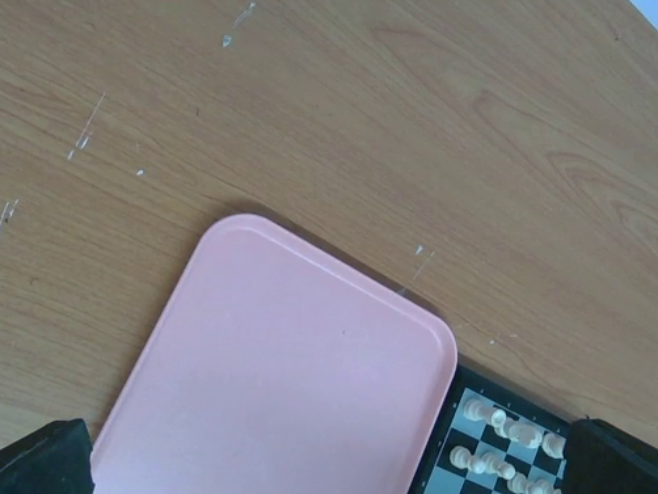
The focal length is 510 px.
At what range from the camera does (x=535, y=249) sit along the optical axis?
0.45 m

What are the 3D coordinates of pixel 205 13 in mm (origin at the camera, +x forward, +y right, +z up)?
(342, -82, 154)

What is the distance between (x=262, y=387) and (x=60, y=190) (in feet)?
0.58

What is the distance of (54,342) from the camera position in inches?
11.60

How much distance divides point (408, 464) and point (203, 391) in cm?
16.6

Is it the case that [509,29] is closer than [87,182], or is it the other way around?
[87,182]

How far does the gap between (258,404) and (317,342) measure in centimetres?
5.8

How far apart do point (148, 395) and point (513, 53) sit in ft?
1.32

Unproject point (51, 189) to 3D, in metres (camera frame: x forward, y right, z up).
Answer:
(0.299, -0.163, 0.034)

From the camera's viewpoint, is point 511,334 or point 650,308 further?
point 650,308

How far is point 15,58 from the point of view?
0.29 m

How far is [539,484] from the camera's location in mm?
420

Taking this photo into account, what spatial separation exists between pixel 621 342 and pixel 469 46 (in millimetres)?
318

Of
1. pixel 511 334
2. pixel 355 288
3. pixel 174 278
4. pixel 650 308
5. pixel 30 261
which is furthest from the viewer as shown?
pixel 650 308

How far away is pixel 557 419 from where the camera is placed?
1.432ft

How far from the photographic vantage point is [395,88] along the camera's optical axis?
0.40 m

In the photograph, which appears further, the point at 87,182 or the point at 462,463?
the point at 462,463

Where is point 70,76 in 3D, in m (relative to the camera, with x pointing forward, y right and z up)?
(0.306, -0.154, 0.102)

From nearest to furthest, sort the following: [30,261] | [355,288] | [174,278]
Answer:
[30,261] → [174,278] → [355,288]

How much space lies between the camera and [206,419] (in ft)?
1.07

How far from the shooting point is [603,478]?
8.1cm

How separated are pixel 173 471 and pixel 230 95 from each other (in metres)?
0.25

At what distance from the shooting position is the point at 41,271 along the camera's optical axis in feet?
0.96
